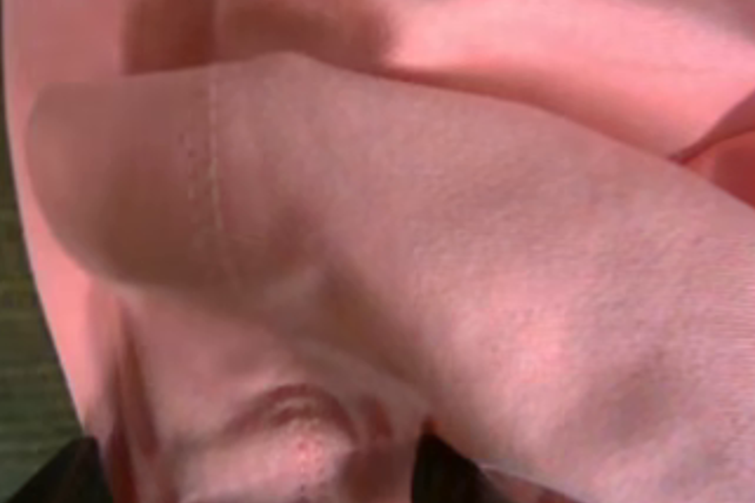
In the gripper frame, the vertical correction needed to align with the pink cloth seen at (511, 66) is five centimetres up.
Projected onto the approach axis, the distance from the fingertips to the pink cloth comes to two centimetres.
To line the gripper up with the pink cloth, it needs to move three centimetres right.
